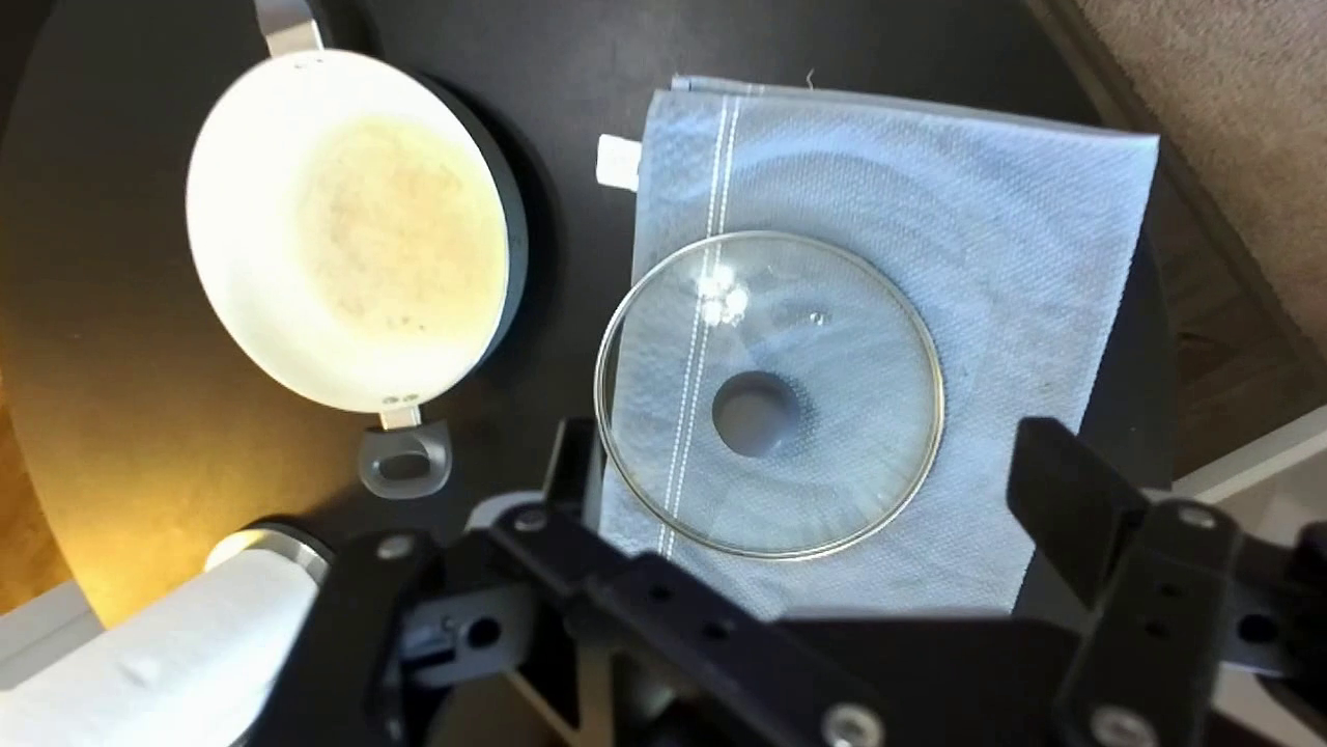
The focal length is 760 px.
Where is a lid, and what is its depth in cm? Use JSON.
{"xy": [772, 358], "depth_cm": 57.4}
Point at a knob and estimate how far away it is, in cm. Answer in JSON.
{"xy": [754, 416], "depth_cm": 53.3}
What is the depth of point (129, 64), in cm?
65.6
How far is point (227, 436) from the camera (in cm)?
74.4
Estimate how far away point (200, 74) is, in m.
0.641
